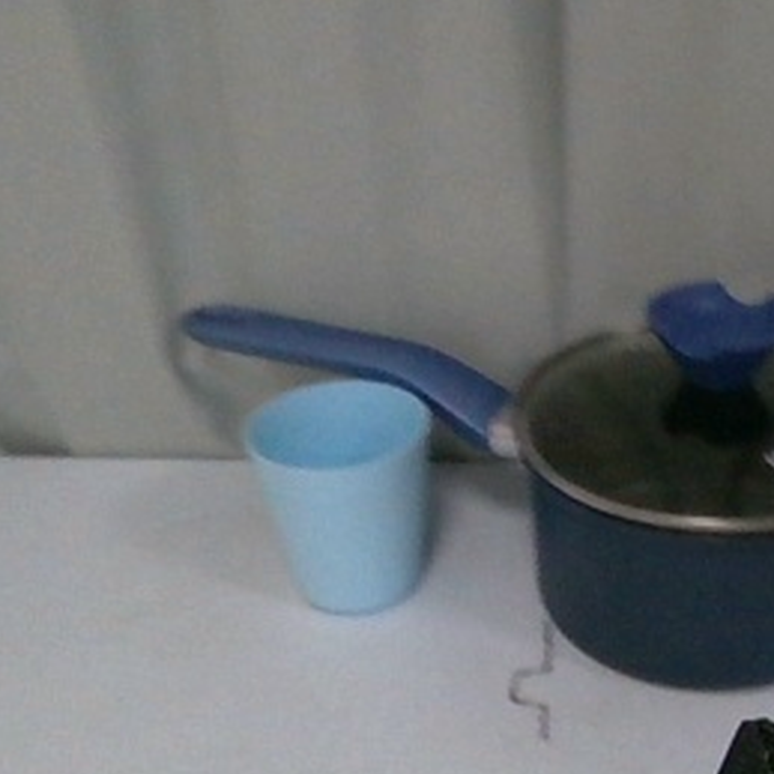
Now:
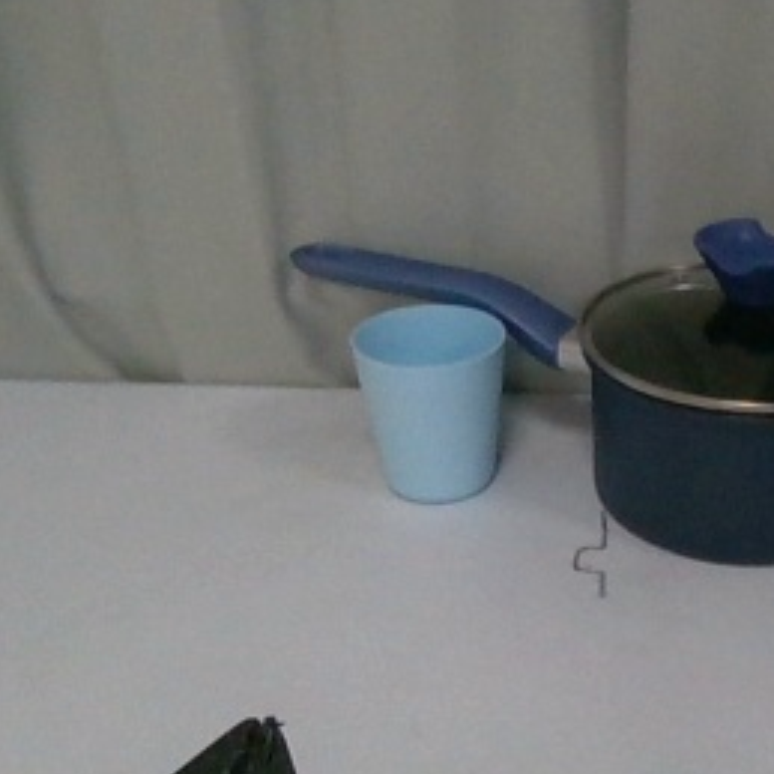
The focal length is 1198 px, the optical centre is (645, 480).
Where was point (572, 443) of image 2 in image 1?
[513, 530]
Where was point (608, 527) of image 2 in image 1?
[552, 641]
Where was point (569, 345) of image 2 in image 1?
[503, 429]
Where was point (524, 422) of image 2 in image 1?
[458, 501]
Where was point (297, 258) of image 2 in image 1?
[188, 324]
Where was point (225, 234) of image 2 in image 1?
[102, 297]
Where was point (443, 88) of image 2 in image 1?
[348, 129]
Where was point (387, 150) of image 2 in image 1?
[285, 202]
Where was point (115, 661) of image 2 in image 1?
out of view
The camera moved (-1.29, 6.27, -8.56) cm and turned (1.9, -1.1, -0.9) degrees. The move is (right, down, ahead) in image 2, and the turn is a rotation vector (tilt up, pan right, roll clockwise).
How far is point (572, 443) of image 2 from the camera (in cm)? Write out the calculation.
In image 1: (513, 530)
Lens distortion: small
Corrected for the turn = (513, 530) rotated by (-1.9, 1.1, 0.9) degrees = (535, 568)
Parallax in y = 568 - 443 = 125 px
Pixels from centre = 568 - 480 = 88 px
Depth = (focal length × move down - pixels from centre × move ahead) / parallax = (1198 × 6.27 - 88 × (-8.56)) / 125 = (7511.46 - (-753.28)) / 125 = 8264.74 / 125 = 66.1 cm
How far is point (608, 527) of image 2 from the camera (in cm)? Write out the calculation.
In image 1: (552, 641)
Lens distortion: small
Corrected for the turn = (552, 641) rotated by (-1.9, 1.1, 0.9) degrees = (572, 680)
Parallax in y = 680 - 527 = 153 px
Pixels from centre = 680 - 480 = 200 px
Depth = (focal length × move down - pixels from centre × move ahead) / parallax = (1198 × 6.27 - 200 × (-8.56)) / 153 = (7511.46 - (-1712)) / 153 = 9223.46 / 153 = 60.3 cm
